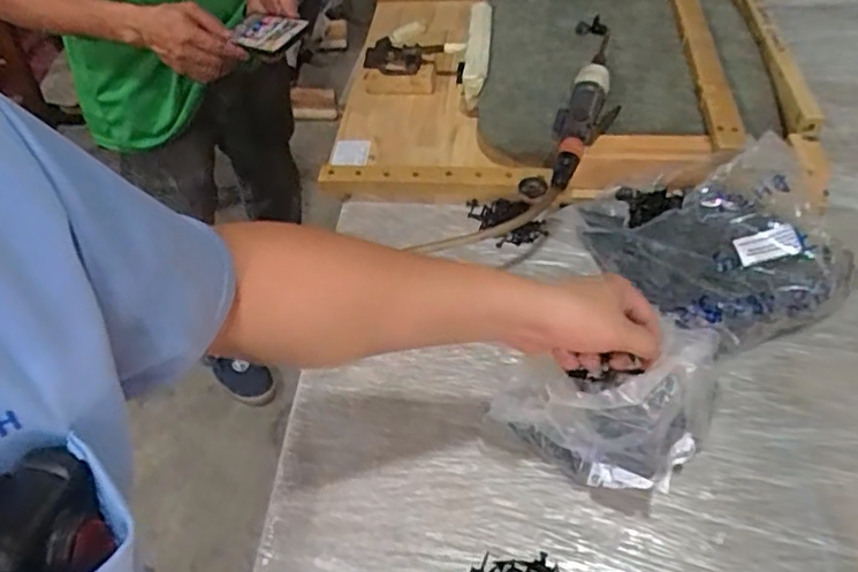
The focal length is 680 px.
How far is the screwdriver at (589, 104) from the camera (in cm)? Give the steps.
Opposite edges: (600, 17), (557, 193)
Actual size parallel to the image plane ≈ 23.4 cm
Size in the image = √((600 − 557)² + (193 − 17)²) = 181 px
Distance from the camera = focal length × actual size / size in the image = 680 × 23.4 / 181 = 87.9 cm
